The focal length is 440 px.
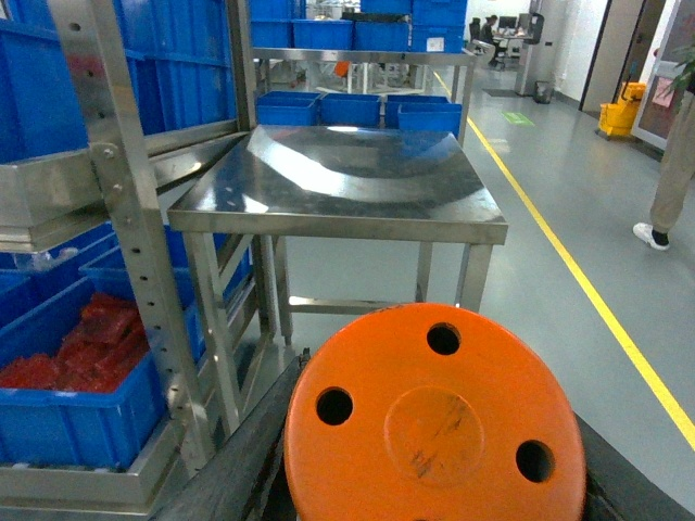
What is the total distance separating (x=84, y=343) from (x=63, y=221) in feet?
1.831

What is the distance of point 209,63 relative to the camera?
1037mm

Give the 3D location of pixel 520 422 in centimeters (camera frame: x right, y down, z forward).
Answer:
(2.5, 2.3, 6.5)

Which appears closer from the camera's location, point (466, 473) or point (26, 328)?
point (466, 473)

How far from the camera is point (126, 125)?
565 mm

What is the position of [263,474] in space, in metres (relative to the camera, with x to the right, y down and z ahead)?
(-0.014, 0.030, 0.065)

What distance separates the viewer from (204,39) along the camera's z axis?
1.019 m

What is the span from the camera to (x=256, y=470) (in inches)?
2.53

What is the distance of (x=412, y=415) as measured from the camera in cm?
6.5

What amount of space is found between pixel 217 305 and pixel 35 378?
1.303ft

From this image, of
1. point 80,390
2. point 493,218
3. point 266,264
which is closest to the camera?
point 493,218

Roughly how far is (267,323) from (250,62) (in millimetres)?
843

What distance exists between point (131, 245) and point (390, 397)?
675 mm

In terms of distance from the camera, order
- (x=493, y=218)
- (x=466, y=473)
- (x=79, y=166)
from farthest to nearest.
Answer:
(x=493, y=218) → (x=79, y=166) → (x=466, y=473)

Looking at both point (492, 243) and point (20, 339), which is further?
point (20, 339)

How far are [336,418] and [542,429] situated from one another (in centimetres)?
3.1

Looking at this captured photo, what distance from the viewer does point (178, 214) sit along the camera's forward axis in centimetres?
69.2

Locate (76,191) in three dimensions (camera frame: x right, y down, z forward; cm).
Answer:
(-35.5, -10.1, 55.1)

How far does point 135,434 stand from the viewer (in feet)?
2.568

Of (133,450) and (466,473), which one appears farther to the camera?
(133,450)

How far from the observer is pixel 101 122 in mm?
551

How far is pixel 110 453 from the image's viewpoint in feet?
2.502
